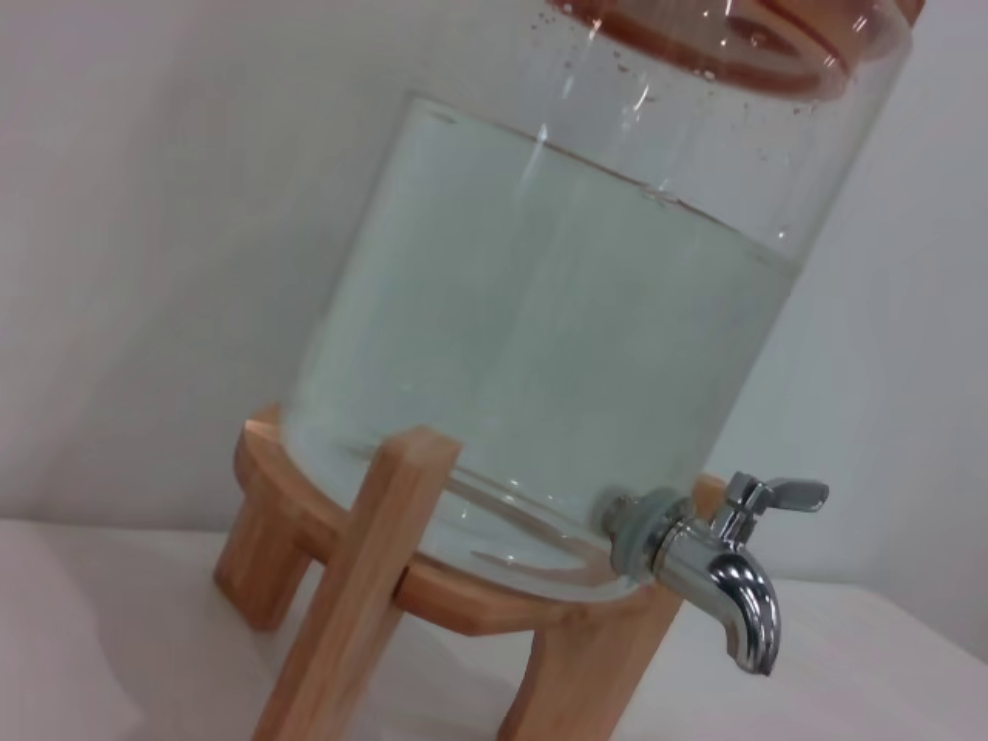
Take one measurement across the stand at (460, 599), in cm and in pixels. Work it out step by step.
Real size: about 19.5 cm
Endpoints: (217, 567), (667, 627)
Size in pixels = sqrt((667 - 217)^2 + (627 - 567)^2) = 454 px
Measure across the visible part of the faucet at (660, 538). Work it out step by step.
Real size: about 5.3 cm
Endpoints: (594, 517), (763, 571)
Size in pixels = sqrt((763 - 594)^2 + (571 - 517)^2) = 177 px
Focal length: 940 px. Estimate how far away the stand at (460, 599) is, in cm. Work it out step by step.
Depth = focal length * real size / size in pixels = 940 * 19.5 / 454 = 40.4 cm
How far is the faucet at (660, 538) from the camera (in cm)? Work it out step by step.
Depth = focal length * real size / size in pixels = 940 * 5.3 / 177 = 28.1 cm
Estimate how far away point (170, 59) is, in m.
0.36
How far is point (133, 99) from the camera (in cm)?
36.4
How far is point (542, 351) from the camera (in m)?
0.28
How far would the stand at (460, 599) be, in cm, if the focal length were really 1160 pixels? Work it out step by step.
Depth = focal length * real size / size in pixels = 1160 * 19.5 / 454 = 49.8 cm
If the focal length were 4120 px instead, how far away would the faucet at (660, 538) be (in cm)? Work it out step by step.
Depth = focal length * real size / size in pixels = 4120 * 5.3 / 177 = 123.4 cm
